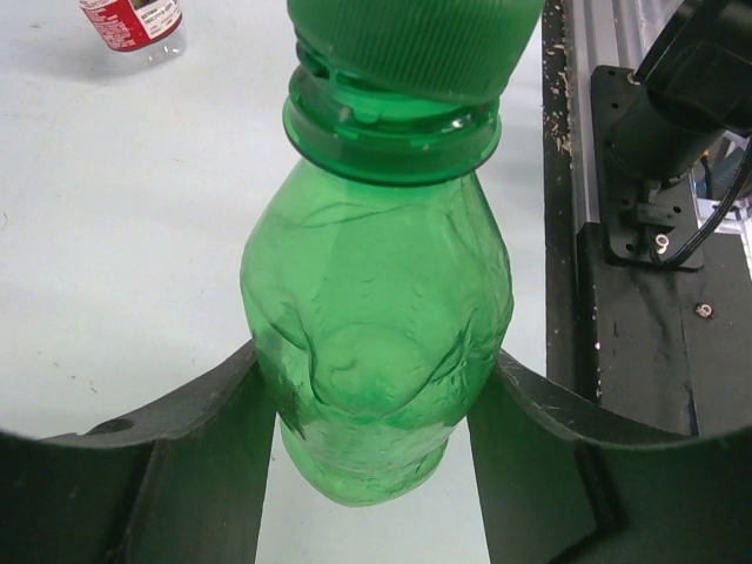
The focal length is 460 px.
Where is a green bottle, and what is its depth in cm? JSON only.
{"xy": [377, 282], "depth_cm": 8.1}
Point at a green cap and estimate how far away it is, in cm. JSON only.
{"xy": [435, 49], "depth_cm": 5.3}
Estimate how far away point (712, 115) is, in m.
0.276
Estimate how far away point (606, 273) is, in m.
0.329
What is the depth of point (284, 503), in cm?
26.1
